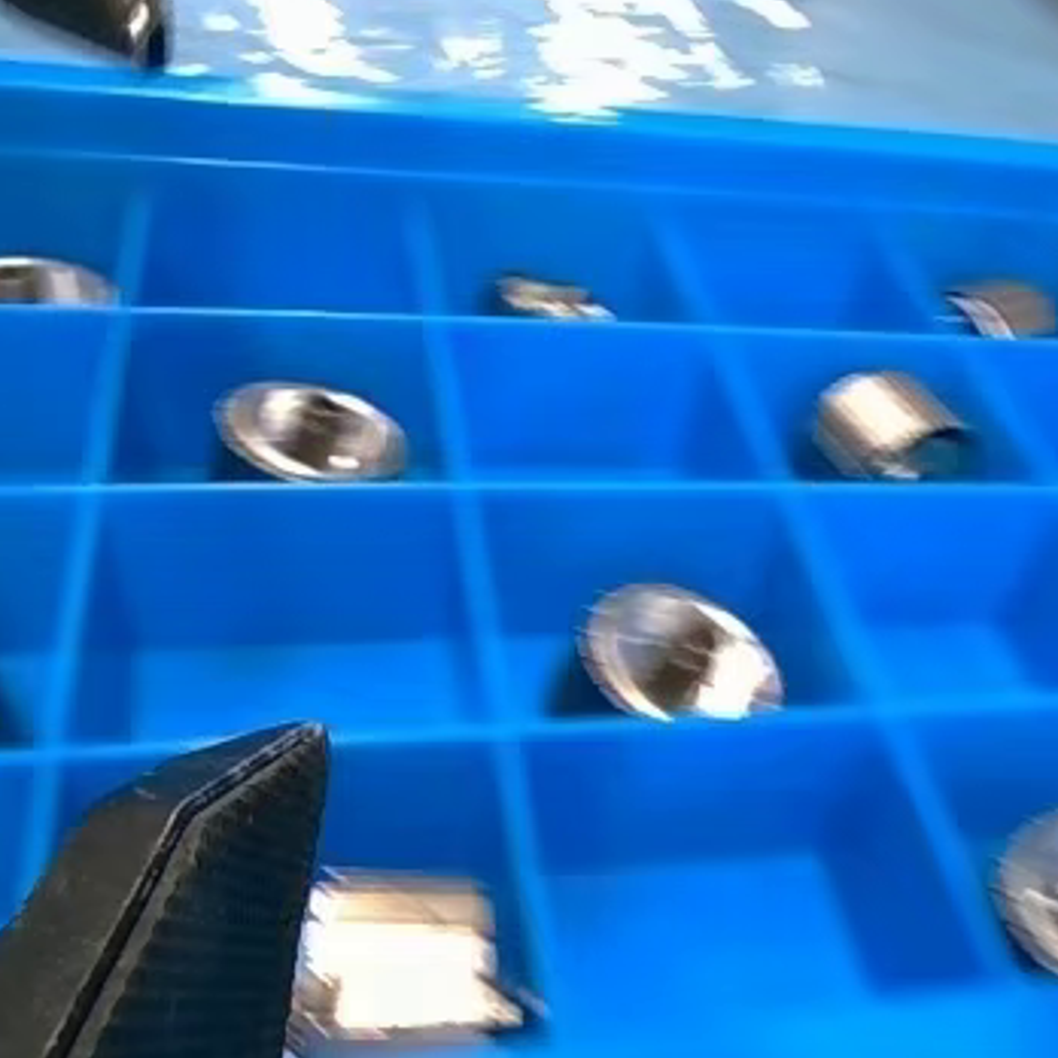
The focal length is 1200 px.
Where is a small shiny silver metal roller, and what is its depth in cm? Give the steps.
Location: (883, 427)
Edges: (813, 425), (965, 425)
Span in pixels = 965 - 813 = 152 px
Real span ≈ 2.9 cm
Distance from the camera = focal length * real span / span in pixels = 1200 * 2.9 / 152 = 22.9 cm
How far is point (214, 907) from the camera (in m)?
0.076
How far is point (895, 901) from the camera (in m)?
0.169
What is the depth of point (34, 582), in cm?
18.1
